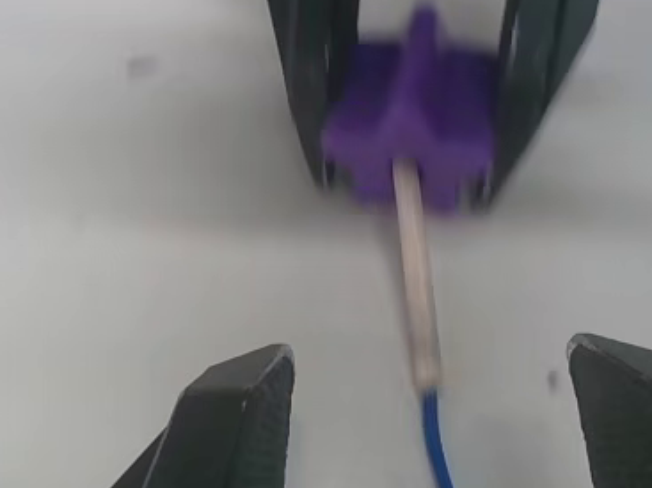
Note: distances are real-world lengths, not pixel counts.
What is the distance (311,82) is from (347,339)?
0.164 feet

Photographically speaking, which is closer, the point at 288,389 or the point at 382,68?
the point at 288,389

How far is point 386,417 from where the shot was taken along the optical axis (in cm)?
12.5

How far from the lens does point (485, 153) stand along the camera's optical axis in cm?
13.4

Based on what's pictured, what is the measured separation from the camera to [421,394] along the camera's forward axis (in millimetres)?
127

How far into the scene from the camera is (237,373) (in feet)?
0.268

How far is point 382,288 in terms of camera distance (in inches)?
5.58

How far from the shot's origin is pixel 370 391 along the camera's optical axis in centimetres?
12.8

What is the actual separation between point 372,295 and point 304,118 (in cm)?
3.8

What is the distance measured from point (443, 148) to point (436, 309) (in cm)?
3.2

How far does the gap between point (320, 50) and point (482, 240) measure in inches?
2.00

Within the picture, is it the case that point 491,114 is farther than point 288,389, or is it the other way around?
point 491,114

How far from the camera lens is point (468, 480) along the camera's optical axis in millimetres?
117

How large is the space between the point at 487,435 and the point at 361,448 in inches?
0.89

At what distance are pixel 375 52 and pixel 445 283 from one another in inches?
1.98

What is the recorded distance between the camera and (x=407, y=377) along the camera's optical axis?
0.129 m

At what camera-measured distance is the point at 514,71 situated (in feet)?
0.429

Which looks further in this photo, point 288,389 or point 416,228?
point 416,228

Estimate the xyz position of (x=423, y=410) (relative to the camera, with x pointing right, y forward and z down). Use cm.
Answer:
(1.8, 12.5, 3.0)

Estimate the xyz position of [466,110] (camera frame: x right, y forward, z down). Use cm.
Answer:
(2.8, 13.8, -2.6)

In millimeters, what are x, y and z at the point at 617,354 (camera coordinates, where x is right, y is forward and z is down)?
(36, 83, 13)
